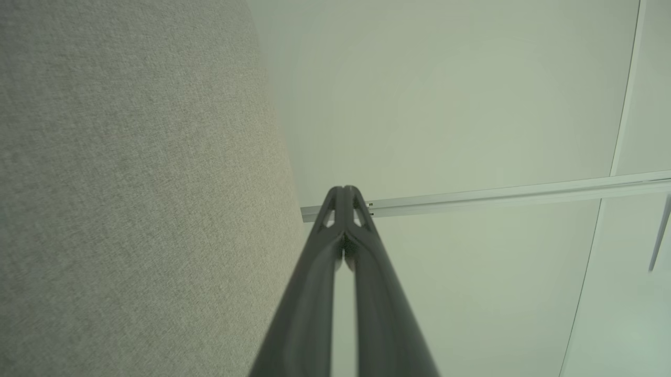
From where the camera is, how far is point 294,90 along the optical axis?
74.4 cm

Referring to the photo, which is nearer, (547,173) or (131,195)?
(131,195)

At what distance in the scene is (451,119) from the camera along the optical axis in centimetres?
73.5

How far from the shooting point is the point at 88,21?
5.66 inches

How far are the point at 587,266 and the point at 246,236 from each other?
1.186 meters

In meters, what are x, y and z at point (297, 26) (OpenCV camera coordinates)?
(-0.105, -0.417, 0.686)

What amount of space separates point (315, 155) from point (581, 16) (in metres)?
0.797

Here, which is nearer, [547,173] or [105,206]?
[105,206]

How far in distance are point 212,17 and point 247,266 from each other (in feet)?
0.924

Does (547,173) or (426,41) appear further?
(547,173)

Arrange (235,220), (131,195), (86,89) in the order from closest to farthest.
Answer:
(86,89) < (131,195) < (235,220)

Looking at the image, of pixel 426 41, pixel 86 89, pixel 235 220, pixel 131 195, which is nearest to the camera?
pixel 86 89

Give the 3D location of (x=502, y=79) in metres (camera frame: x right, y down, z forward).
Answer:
(0.455, -0.277, 0.686)

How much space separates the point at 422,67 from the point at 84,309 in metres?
0.773

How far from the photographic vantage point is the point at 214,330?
8.66 inches

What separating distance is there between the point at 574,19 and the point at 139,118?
3.114ft

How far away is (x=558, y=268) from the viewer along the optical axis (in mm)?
888

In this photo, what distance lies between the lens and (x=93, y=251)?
136 millimetres

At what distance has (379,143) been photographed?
77.7 cm

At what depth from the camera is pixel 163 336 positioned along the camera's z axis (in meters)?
0.173

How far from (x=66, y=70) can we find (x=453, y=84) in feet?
2.525

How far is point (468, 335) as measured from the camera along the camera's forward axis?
102.6cm

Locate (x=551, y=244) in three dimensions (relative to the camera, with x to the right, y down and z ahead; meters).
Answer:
(0.746, 0.223, 0.860)
